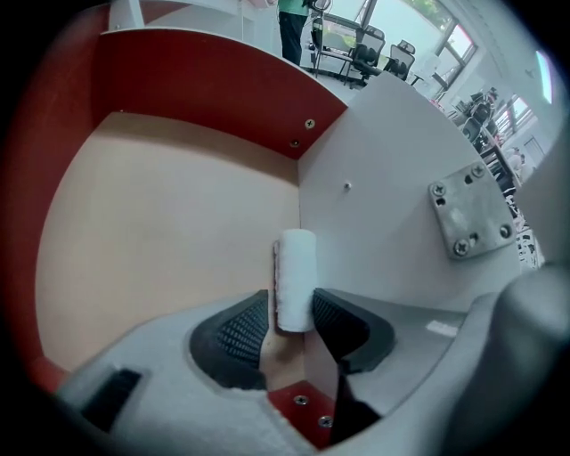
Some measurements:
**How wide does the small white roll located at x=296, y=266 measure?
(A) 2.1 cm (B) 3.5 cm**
B

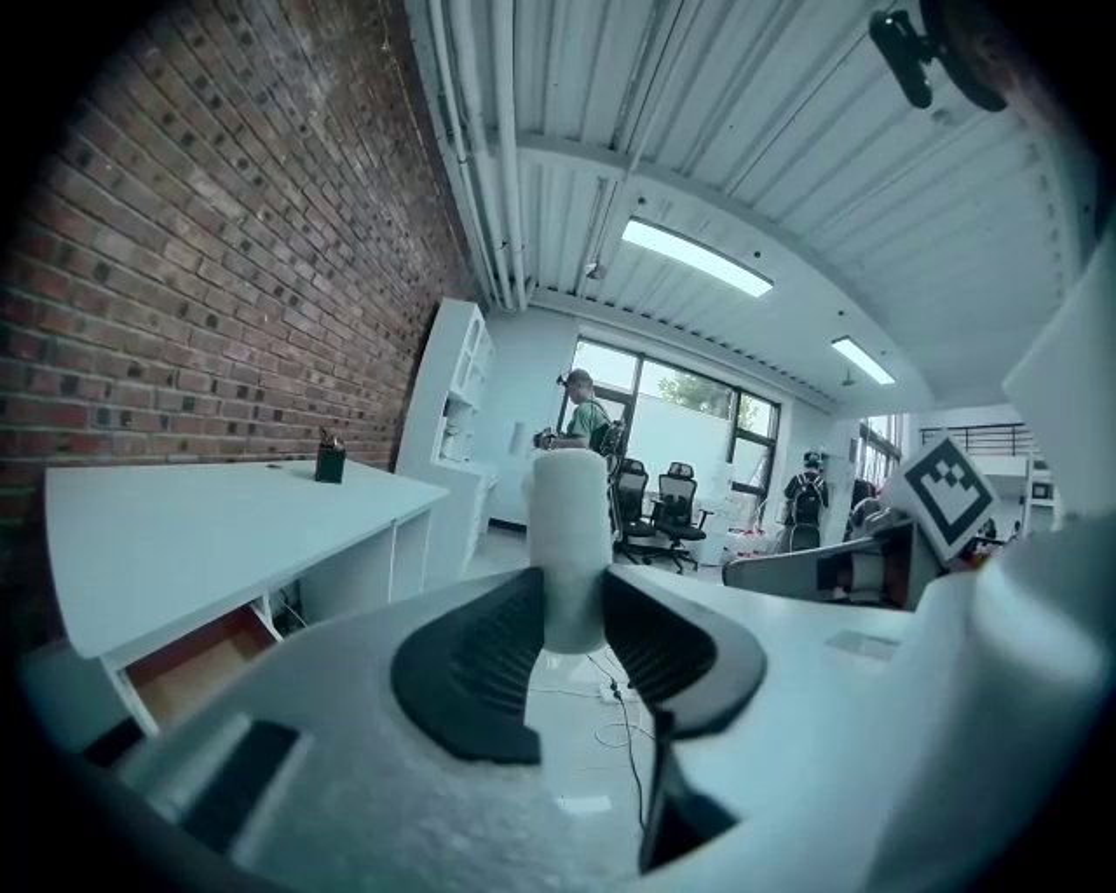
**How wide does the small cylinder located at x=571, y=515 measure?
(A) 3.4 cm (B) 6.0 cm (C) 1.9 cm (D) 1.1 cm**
A

